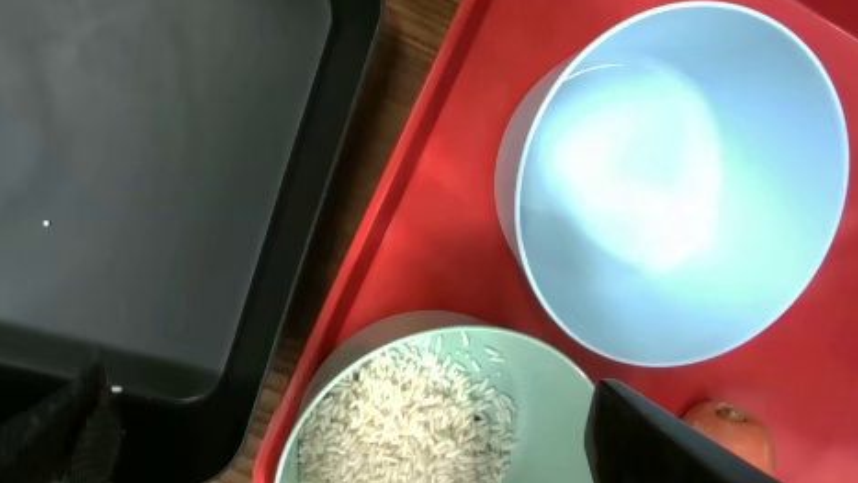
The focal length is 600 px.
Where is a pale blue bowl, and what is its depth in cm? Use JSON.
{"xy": [671, 182], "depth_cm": 24.1}
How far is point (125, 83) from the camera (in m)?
0.207
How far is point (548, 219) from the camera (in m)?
0.236
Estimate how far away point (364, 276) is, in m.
0.230
